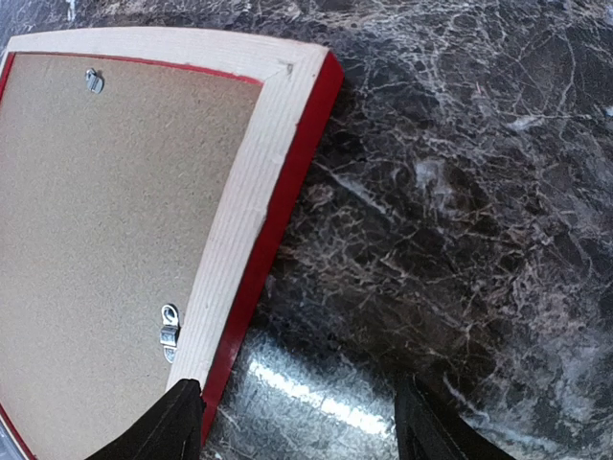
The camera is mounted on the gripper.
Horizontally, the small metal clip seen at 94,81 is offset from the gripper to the left.
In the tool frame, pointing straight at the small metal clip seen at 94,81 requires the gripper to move up.
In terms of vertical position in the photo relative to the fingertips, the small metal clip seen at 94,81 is further up.
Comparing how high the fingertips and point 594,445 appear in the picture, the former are higher.
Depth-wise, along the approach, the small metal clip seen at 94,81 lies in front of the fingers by 4.2 inches.
